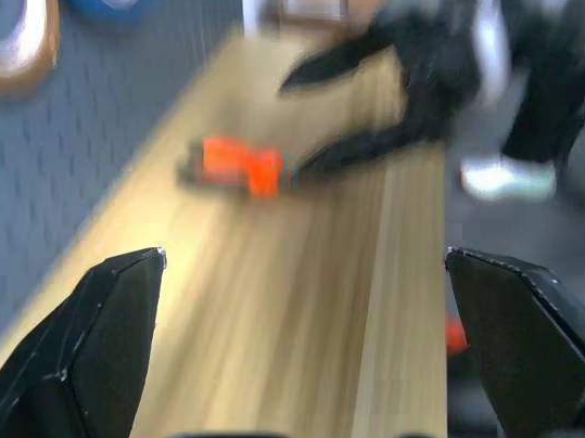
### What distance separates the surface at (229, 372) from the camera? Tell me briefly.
Depth: 11.3 in.

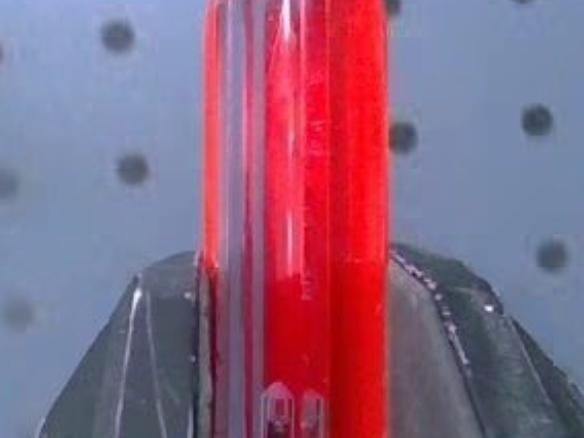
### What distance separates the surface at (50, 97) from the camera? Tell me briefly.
Depth: 6.4 in.

